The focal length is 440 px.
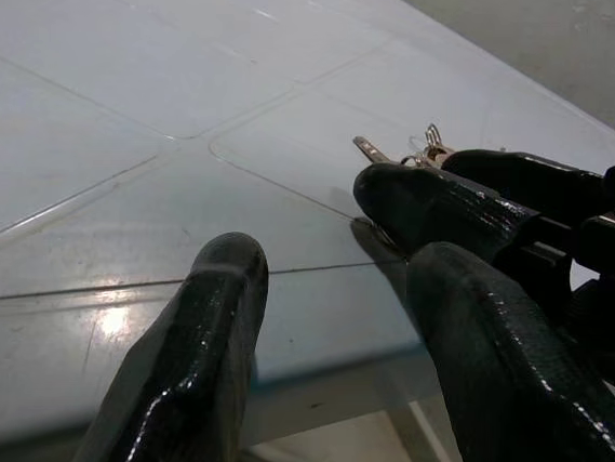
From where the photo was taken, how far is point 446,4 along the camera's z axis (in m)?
0.858

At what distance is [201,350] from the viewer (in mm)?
63

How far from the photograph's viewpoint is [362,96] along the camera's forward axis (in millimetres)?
267

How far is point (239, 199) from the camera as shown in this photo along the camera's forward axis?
0.482 feet

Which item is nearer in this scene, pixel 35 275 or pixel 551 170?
pixel 35 275

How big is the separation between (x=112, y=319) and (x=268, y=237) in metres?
0.054

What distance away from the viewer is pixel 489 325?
67 mm

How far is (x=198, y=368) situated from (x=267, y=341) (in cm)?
4.6

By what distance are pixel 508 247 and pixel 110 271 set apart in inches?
4.01

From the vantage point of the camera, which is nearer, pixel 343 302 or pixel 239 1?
pixel 343 302

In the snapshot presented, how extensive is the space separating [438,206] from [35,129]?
5.11 inches

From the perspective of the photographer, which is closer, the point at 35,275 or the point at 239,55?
the point at 35,275

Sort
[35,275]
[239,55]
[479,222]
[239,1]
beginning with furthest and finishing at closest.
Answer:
1. [239,1]
2. [239,55]
3. [479,222]
4. [35,275]

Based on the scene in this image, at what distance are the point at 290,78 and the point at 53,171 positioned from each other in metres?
0.156

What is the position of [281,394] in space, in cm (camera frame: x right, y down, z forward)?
(-0.6, 3.9, 10.6)

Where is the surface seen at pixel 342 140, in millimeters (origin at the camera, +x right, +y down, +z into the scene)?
(17, -43, 209)

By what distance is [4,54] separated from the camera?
164mm

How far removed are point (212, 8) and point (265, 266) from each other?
267mm

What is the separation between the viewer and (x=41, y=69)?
0.543ft

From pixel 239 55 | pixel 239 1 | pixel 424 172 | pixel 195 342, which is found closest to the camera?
pixel 195 342

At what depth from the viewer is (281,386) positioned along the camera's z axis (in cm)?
10.4

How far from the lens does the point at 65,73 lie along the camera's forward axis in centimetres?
16.9

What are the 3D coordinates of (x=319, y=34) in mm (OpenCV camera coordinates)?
(10, -160, 351)
